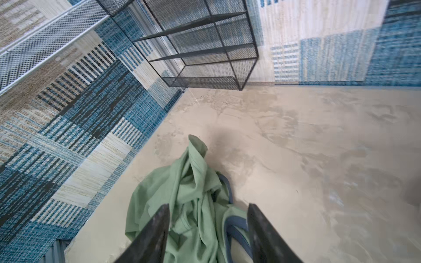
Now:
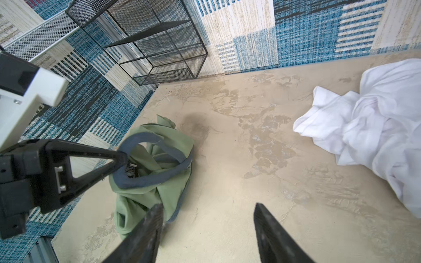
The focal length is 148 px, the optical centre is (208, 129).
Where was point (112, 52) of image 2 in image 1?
[143, 46]
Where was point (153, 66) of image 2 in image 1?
[185, 65]
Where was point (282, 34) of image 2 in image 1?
[389, 39]
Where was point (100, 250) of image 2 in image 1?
out of view
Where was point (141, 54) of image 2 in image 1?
[174, 50]
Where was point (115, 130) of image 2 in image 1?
[138, 133]
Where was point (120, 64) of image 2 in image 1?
[150, 62]
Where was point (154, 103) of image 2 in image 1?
[183, 108]
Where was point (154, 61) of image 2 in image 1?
[187, 59]
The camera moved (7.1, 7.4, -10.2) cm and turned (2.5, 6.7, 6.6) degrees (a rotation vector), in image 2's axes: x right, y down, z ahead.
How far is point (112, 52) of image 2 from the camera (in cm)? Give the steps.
Same point in image 1: (143, 46)
Lens distortion: small, but non-square pixels can throw off triangulation
Depth ≈ 66.9 cm
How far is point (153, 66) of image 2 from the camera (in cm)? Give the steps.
Same point in image 1: (185, 65)
Lens distortion: small
With the camera's turn undone = (185, 65) rotated by (-2.5, -6.7, -6.6) degrees = (160, 75)
Shift in y = 75 - 66 = 9 px, too small to triangulate
Depth ≈ 70.7 cm
